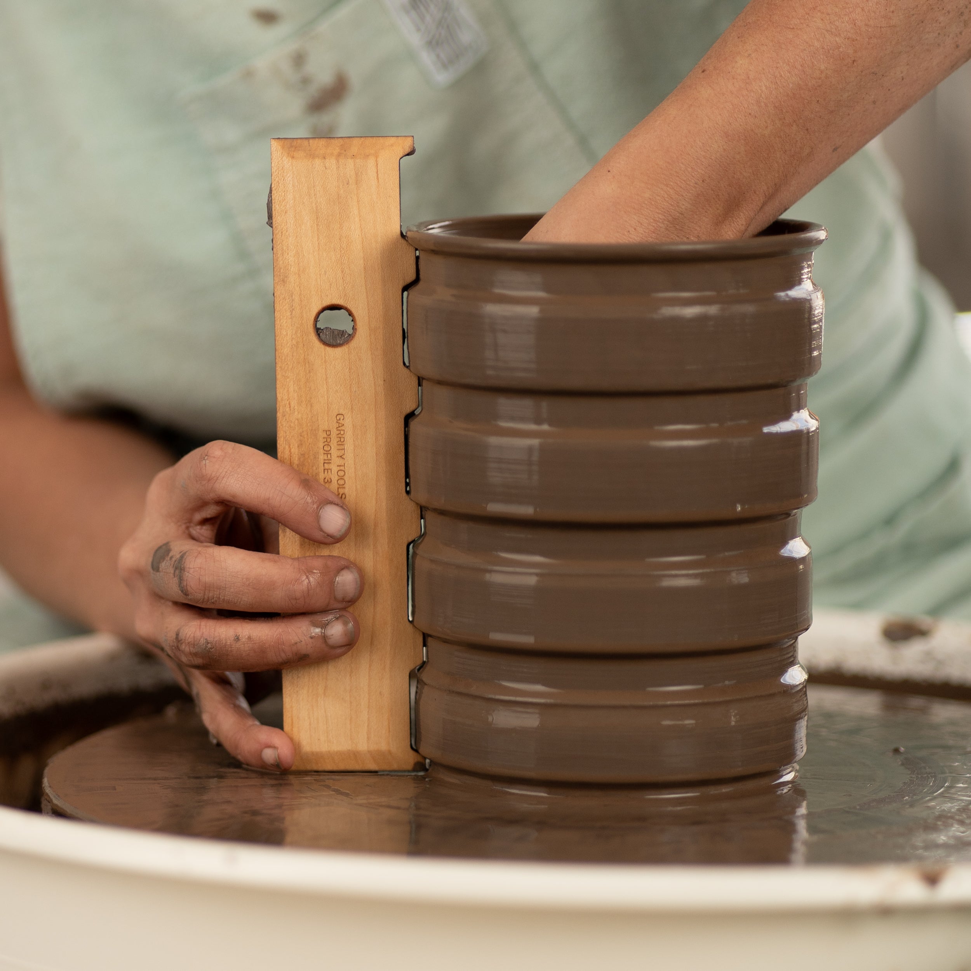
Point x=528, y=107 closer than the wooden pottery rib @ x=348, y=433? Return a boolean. False
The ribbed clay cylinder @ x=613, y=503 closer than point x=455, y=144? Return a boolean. True
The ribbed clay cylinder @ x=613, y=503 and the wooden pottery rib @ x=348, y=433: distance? ~12.2 centimetres.
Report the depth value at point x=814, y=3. ~69.2 centimetres.
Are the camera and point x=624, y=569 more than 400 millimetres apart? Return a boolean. True
